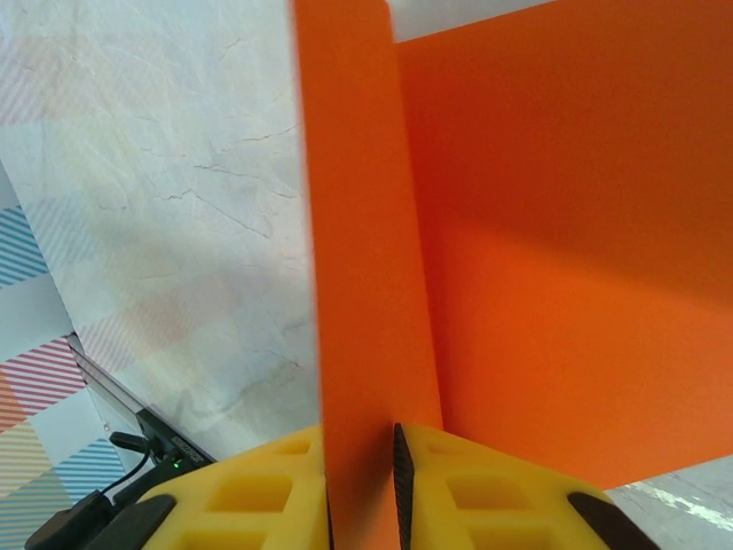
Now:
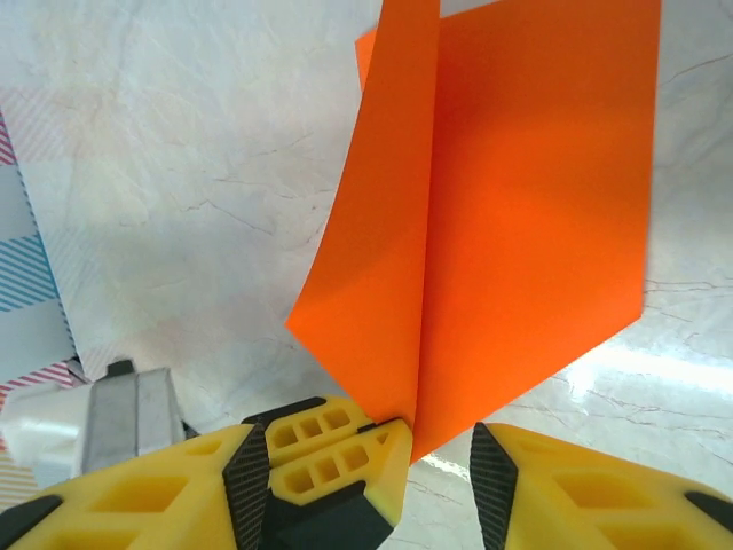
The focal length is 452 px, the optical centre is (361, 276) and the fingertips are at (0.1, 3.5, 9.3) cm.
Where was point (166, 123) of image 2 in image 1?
[135, 93]
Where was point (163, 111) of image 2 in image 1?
[130, 78]
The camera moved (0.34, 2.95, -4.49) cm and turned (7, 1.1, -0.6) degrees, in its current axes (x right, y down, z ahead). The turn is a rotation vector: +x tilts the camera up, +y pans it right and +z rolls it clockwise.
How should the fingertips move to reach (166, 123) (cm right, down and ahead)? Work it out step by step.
Same point in image 1: (135, 93)
Lens distortion: small
Without the rotation = (135, 93) rotated by (-7, -1.1, 0.6) degrees = (135, 151)
Parallax in x = 135 - 166 = -31 px
Pixels from centre = 135 - 361 = -226 px
Depth = (focal length * move right - pixels from centre * move ahead) / parallax = (452 * 0.34 - (-226) * (-4.49)) / (-31) = (153.68 - 1014.74) / (-31) = -861.06 / (-31) = 27.8 cm
Right of the camera ~ -12.1 cm
Down from the camera ~ -9.6 cm
Offset = (right, down, depth) - fingertips = (-12.1, -9.6, 27.8) - (0.1, 3.5, 9.3) = (-12.2, -13.1, 18.5) cm
Would the fingertips close on that exact spot? no
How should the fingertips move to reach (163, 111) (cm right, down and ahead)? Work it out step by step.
Same point in image 1: (130, 78)
Lens distortion: small
Without the rotation = (130, 78) rotated by (-7, -1.1, 0.6) degrees = (131, 137)
Parallax in x = 131 - 163 = -32 px
Pixels from centre = 131 - 361 = -230 px
Depth = (focal length * move right - pixels from centre * move ahead) / parallax = (452 * 0.34 - (-230) * (-4.49)) / (-32) = (153.68 - 1032.7) / (-32) = -879.02 / (-32) = 27.5 cm
Right of the camera = (x - centre x) * depth / focal length = (163 - 361) * 27.5 / 452 = -12.0 cm
Down from the camera = (y - centre y) * depth / focal length = (111 - 276) * 27.5 / 452 = -10.0 cm
Offset = (right, down, depth) - fingertips = (-12.0, -10.0, 27.5) - (0.1, 3.5, 9.3) = (-12.1, -13.5, 18.2) cm
Would the fingertips close on that exact spot? no
